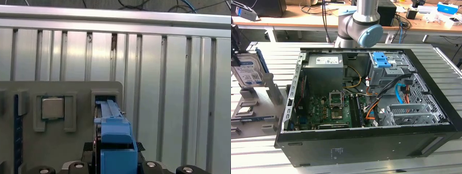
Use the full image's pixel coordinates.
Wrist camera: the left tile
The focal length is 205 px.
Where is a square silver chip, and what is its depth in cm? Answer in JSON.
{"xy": [53, 108], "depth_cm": 30.5}
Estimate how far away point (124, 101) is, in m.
0.32
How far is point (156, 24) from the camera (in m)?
0.34
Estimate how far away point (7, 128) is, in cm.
31.4
